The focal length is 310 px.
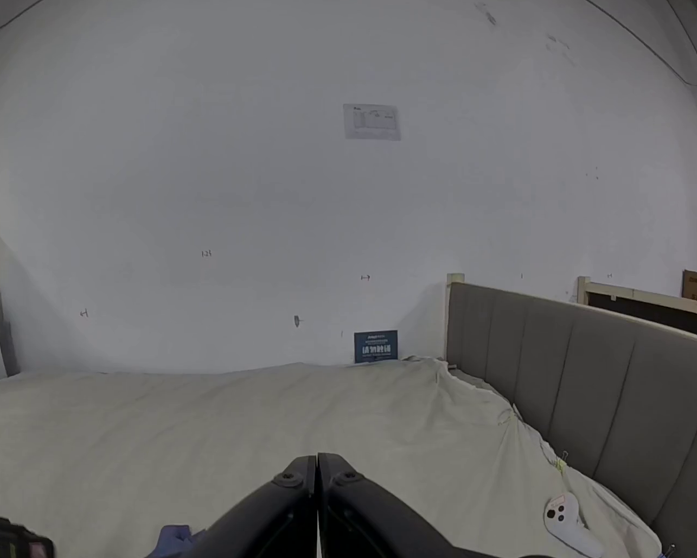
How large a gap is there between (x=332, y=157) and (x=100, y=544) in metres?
1.304

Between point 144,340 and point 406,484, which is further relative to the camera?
point 144,340

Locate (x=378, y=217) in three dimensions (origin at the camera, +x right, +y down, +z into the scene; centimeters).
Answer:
(11.9, -24.1, 118.9)

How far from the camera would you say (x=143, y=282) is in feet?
3.515

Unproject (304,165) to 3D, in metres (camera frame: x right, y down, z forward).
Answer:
(-0.162, -0.440, 1.141)

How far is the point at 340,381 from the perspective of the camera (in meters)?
0.957

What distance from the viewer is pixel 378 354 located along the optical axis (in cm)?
121.4

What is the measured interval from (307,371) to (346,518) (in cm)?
104.3

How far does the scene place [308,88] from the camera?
112.3 centimetres

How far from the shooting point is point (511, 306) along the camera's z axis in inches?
28.76

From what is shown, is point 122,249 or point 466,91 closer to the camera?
point 122,249

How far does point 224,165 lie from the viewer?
109.8 centimetres

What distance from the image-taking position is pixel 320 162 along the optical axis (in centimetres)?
114.8

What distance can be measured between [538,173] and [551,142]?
9.16 inches

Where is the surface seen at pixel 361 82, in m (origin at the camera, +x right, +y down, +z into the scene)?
(0.069, -0.834, 1.150)

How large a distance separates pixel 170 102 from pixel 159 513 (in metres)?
1.425

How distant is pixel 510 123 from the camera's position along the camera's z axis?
1247 millimetres

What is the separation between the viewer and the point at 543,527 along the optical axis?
304 mm

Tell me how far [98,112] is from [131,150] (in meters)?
0.336

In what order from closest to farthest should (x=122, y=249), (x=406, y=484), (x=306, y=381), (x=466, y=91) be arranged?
(x=406, y=484) < (x=306, y=381) < (x=122, y=249) < (x=466, y=91)

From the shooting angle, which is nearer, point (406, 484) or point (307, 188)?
point (406, 484)

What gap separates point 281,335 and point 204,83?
1.124 meters

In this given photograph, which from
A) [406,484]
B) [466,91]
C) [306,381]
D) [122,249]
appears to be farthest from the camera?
[466,91]
